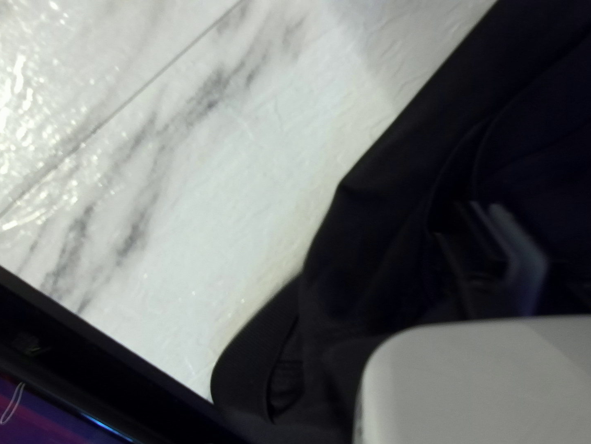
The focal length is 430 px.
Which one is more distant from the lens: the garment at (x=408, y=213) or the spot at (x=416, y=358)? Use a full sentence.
Of the pair the garment at (x=408, y=213) and the spot at (x=416, y=358), the one farther out is the garment at (x=408, y=213).
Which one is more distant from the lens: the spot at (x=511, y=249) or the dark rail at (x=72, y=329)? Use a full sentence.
Of the pair the spot at (x=511, y=249) and the dark rail at (x=72, y=329), the one farther out is the dark rail at (x=72, y=329).
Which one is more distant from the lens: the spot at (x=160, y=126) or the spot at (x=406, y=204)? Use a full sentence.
Of the pair the spot at (x=160, y=126) and the spot at (x=406, y=204), the one farther out is the spot at (x=406, y=204).
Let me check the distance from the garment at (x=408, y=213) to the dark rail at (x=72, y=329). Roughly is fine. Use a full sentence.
Measured point to point, the garment at (x=408, y=213) and the dark rail at (x=72, y=329) are 6 inches apart.
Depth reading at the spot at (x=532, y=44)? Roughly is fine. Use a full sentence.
Judging by eye, the spot at (x=532, y=44) is 7 inches from the camera.
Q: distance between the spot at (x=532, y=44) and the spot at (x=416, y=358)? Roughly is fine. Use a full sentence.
The spot at (x=416, y=358) lies at a distance from the spot at (x=532, y=44) of about 7 inches.
